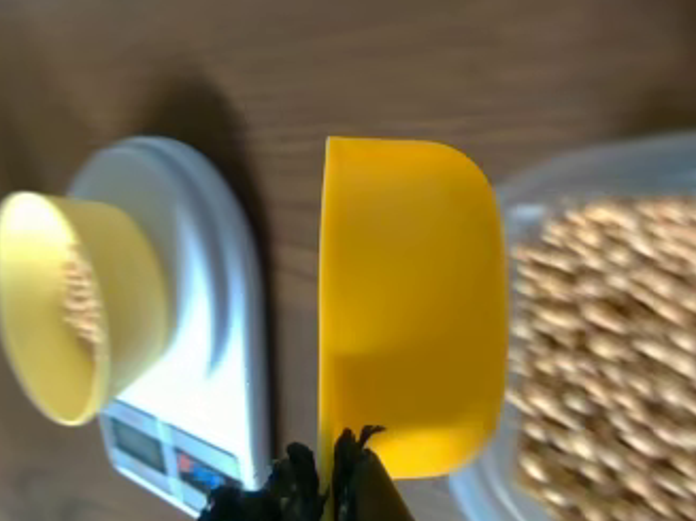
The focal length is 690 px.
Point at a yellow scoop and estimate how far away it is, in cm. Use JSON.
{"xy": [409, 269], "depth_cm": 11.6}
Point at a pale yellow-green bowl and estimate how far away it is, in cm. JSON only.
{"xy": [73, 375], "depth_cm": 38.1}
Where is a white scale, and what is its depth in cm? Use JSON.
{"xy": [181, 424], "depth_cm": 38.7}
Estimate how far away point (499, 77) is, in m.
0.24
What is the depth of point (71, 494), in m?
0.56
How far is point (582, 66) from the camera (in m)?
0.22
